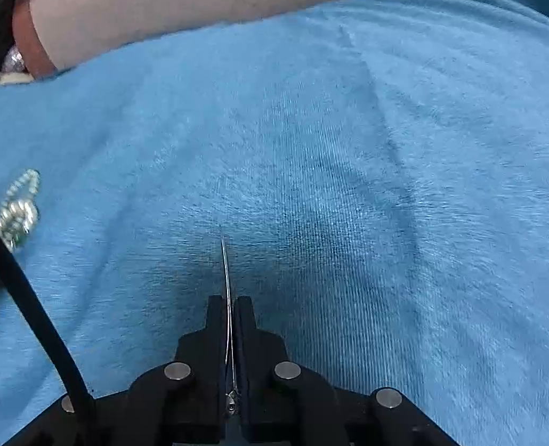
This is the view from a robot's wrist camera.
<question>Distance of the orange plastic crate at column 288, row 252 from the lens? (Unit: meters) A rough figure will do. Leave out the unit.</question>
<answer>not found</answer>
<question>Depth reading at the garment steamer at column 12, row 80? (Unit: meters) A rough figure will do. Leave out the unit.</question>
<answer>no garment steamer in this image</answer>
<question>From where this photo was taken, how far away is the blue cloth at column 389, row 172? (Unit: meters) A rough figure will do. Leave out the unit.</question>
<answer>0.15</answer>
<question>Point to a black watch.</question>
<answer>no black watch visible</answer>
